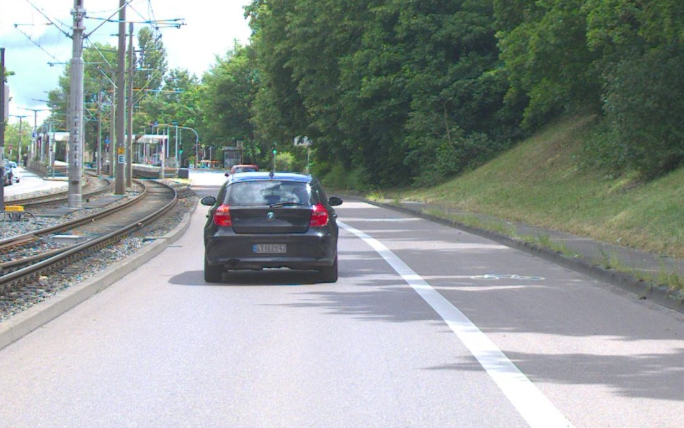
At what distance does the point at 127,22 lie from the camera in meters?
67.5

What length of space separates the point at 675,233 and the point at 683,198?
5.02 m

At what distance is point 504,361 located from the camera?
1648 centimetres

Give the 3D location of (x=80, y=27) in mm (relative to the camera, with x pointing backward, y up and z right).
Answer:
(-67442, 5892, -8280)

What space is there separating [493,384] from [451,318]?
19.5ft

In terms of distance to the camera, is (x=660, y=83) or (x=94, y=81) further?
(x=94, y=81)

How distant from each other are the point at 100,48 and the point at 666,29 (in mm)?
24389

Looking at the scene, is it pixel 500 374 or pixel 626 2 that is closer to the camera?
pixel 500 374

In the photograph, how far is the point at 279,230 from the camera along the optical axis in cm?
2601

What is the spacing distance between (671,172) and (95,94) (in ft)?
84.3

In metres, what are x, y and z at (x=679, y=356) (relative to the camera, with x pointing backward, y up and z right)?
(-17.18, -1.14, 2.73)

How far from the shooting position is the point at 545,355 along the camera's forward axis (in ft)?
56.2

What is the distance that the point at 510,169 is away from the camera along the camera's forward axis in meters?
77.6

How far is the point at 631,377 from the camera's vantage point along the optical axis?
15456mm

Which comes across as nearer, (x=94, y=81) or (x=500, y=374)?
(x=500, y=374)

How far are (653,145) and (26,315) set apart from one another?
2863cm

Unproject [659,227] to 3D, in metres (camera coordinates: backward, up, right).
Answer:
(-36.73, -0.22, 5.49)

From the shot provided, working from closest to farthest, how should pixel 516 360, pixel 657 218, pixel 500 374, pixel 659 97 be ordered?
pixel 500 374, pixel 516 360, pixel 657 218, pixel 659 97

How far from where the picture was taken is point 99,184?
220ft

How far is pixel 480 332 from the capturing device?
64.1 feet

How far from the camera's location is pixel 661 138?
45882mm

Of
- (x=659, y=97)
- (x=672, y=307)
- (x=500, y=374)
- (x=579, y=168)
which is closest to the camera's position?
(x=500, y=374)

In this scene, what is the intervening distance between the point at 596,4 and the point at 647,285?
30.9m
